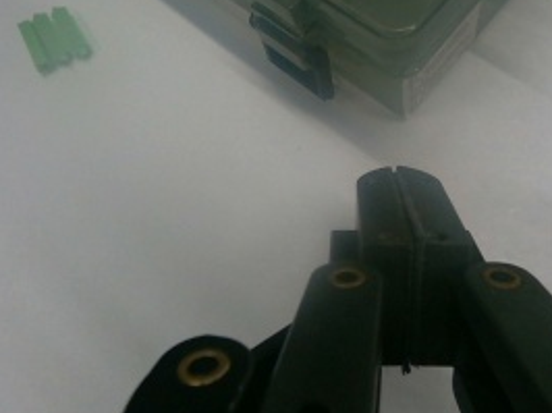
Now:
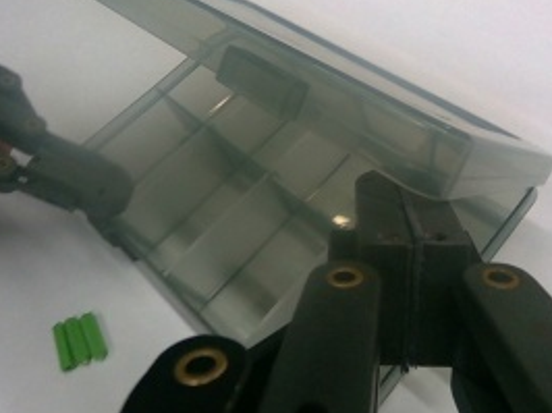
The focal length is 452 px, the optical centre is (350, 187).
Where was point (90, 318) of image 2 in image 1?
[64, 15]
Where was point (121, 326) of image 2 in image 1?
[105, 24]
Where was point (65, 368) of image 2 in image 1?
[42, 68]
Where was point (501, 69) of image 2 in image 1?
out of view
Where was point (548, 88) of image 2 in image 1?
out of view
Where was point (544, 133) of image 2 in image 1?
out of view
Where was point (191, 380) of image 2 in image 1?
on the gripper
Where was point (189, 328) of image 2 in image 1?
[192, 18]
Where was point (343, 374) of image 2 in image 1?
on the gripper
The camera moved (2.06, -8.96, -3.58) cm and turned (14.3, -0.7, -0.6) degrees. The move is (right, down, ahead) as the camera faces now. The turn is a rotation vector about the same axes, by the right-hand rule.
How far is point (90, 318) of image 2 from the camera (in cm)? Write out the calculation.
In image 1: (64, 15)
Lens distortion: small
With the camera's turn undone = (64, 15) rotated by (-14.3, 0.7, 0.6) degrees = (90, 133)
Disparity in y = 133 - 318 = -185 px
Pixels from centre = 133 - 187 = -54 px
Depth = (focal length · move down - pixels from centre · move ahead) / disparity = (452 · (-8.96) - (-54) · (-3.58)) / (-185) = (-4049.92 - 193.32) / (-185) = -4243.24 / (-185) = 22.9 cm
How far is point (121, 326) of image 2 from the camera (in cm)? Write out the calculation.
In image 1: (105, 24)
Lens distortion: small
With the camera's turn undone = (105, 24) rotated by (-14.3, 0.7, 0.6) degrees = (126, 142)
Disparity in y = 142 - 326 = -184 px
Pixels from centre = 142 - 187 = -45 px
Depth = (focal length · move down - pixels from centre · move ahead) / disparity = (452 · (-8.96) - (-45) · (-3.58)) / (-184) = (-4049.92 - 161.1) / (-184) = -4211.02 / (-184) = 22.9 cm
